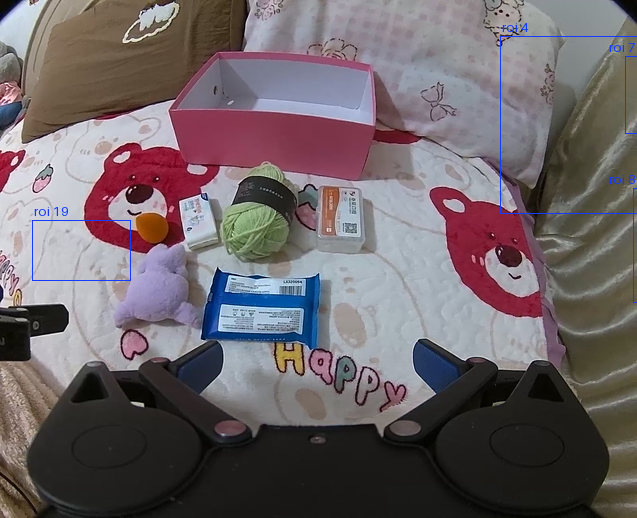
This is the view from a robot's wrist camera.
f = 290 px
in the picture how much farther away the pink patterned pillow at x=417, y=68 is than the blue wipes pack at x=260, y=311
About 4.4 inches.
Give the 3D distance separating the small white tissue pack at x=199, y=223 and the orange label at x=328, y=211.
About 6.5 inches.
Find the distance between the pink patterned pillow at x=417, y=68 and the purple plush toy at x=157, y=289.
About 21.1 inches.
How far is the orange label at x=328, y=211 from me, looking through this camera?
About 14.3 inches.
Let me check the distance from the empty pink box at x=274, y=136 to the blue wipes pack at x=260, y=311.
About 9.1 inches.
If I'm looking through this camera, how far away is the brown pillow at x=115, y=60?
About 15.6 inches.
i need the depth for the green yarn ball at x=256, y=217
About 12.1 inches.
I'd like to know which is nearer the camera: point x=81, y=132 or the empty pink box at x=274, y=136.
The empty pink box at x=274, y=136.
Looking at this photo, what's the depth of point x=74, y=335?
About 10.6 inches.
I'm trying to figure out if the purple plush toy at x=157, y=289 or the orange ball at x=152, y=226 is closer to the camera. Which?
The purple plush toy.
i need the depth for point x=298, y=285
About 12.5 inches.
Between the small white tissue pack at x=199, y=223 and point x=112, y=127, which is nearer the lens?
The small white tissue pack at x=199, y=223.
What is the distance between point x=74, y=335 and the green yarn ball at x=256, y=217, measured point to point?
About 10.8 inches.
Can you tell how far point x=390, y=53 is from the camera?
About 16.2 inches.
